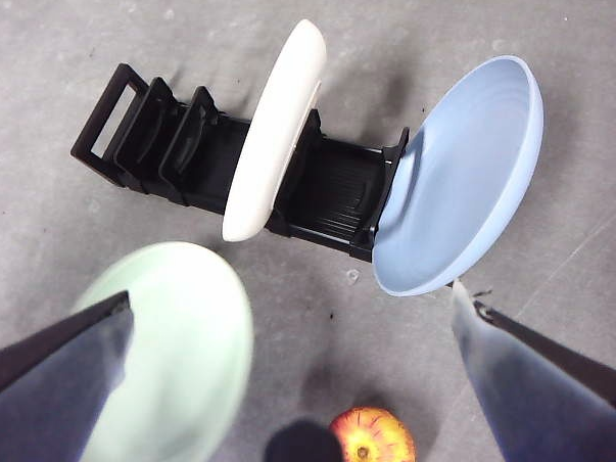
need to line up on the apple, how much each way
In cm, please. Number only. Use signs: + is left and up. Answer: (-5, -20)
How far is it from the fingertips to the blue plate @ (463, 178) (cm)? Number only. Answer: 28
how much further forward from the gripper tips to the apple
In cm, please. Number only. Answer: 14
